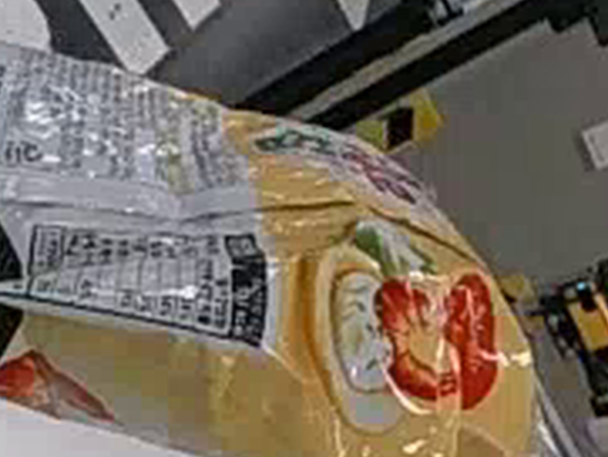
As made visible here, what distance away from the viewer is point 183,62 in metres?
2.801

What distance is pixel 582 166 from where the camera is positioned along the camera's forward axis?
7.019ft

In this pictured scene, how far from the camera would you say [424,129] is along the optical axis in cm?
215.5

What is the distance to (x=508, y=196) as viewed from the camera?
2.208 metres

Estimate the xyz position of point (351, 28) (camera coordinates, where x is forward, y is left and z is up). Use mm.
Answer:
(6479, -384, 1710)

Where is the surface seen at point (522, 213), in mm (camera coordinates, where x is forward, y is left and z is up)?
(2218, -637, 41)

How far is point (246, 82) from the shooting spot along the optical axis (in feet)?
11.110

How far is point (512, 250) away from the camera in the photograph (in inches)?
89.30

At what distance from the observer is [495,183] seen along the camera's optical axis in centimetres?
220.1

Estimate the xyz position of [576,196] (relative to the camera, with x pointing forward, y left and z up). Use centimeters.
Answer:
(217.5, -77.5, 8.8)

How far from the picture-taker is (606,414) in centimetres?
844.7

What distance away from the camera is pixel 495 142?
7.080 ft
